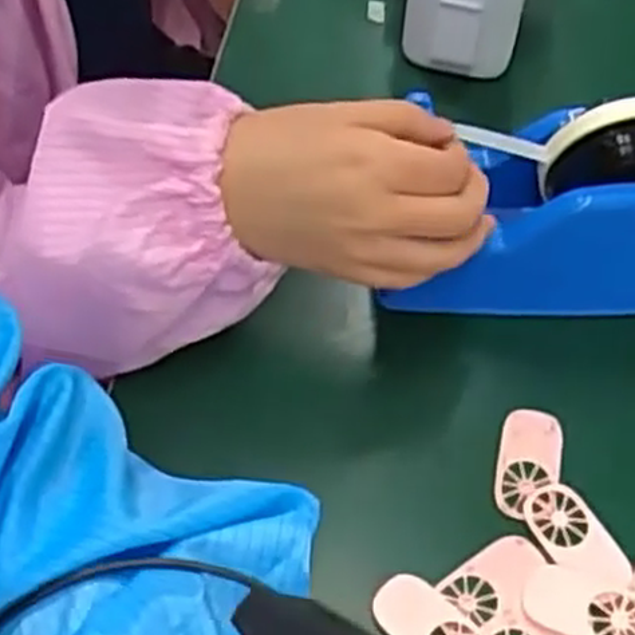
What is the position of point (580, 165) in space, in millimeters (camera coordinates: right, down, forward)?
(126, -72, 469)

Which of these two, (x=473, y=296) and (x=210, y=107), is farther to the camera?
(x=473, y=296)

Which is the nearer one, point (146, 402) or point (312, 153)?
point (312, 153)

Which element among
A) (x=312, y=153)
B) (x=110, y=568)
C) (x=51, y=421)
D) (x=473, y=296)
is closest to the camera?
(x=110, y=568)

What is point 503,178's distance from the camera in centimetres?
49.6

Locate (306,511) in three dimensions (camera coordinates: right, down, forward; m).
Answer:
(-0.004, 0.076, 0.376)

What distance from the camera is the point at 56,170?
16.57 inches

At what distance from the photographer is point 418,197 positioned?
411 mm

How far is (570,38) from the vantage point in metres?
0.656

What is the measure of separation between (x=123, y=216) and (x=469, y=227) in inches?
5.90

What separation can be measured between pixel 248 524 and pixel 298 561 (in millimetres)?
23

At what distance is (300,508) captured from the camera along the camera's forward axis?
1.233 ft

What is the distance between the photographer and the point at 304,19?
2.160 ft

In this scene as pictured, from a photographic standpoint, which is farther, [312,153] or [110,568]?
[312,153]

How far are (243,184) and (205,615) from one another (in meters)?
0.190

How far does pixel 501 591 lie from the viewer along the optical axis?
42.4 cm

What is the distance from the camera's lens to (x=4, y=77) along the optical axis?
54.8 cm

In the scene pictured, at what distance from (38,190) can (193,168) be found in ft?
0.231

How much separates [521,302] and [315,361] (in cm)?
11.3

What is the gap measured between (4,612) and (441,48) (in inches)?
16.18

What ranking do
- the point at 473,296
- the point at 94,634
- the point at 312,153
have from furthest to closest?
the point at 473,296
the point at 312,153
the point at 94,634

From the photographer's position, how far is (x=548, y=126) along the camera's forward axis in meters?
0.476

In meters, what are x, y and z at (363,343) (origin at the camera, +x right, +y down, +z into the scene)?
(0.025, 0.014, 0.516)
